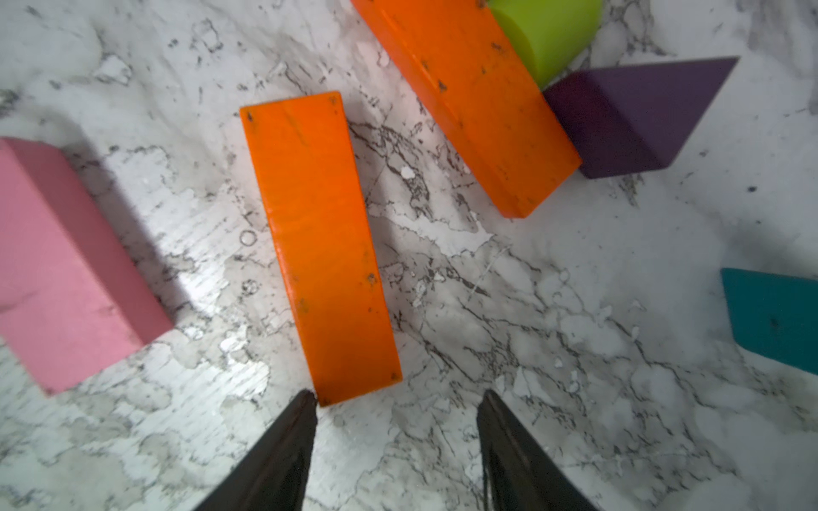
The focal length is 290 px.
Tell me if the tool tip is pointed at the orange bar located at x=296, y=132 with no more than 0.05 metres of miss.
no
How far are the fingers' ends from the lime-green cylindrical stub?
~0.124 metres
Sideways, where's the deep pink bar located at x=81, y=311 compared to the fingertips?
left: 0.088 metres
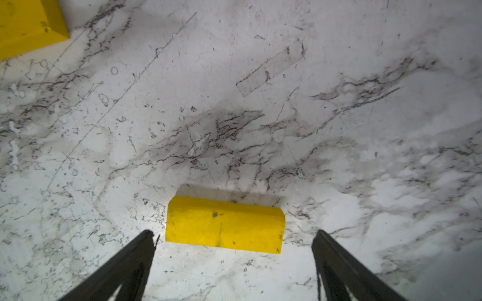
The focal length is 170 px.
How far are the fingers' ends from the yellow bar located at x=208, y=223?
~0.041 metres
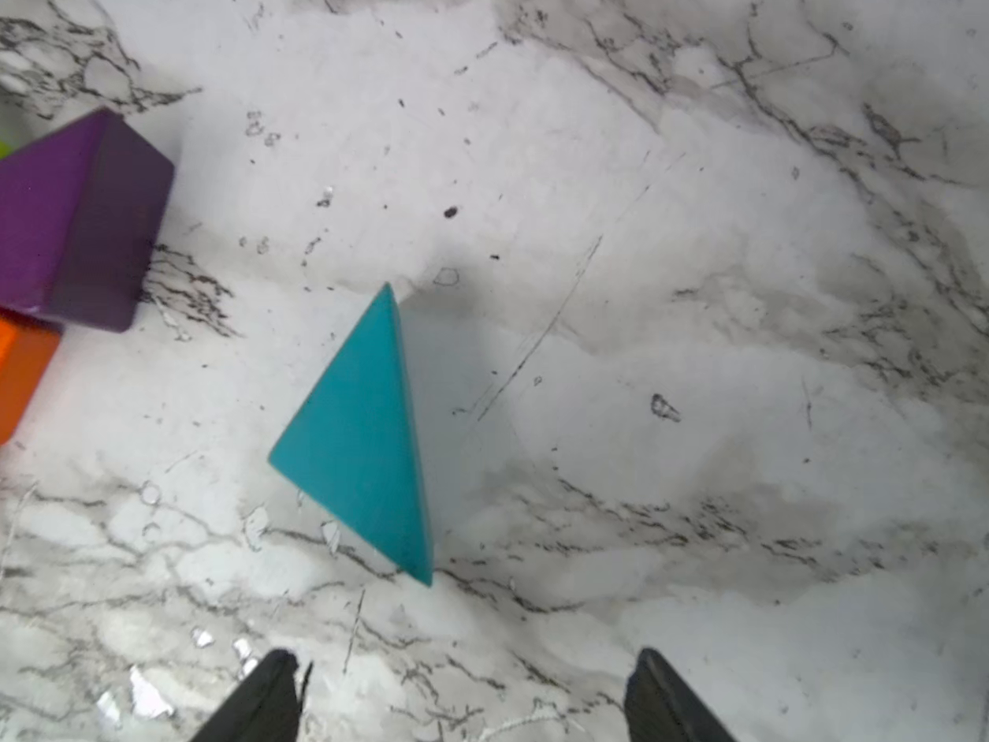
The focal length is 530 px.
How far are the fingers' ends from the teal triangle?
~0.048 metres
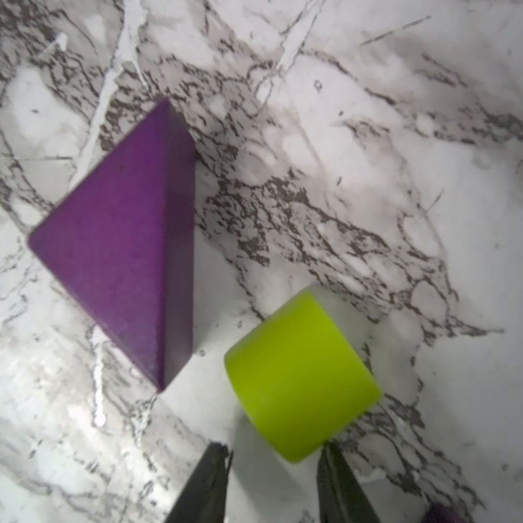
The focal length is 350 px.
How far are the fingers' ends from the purple triangle located at x=114, y=241?
~0.070 metres
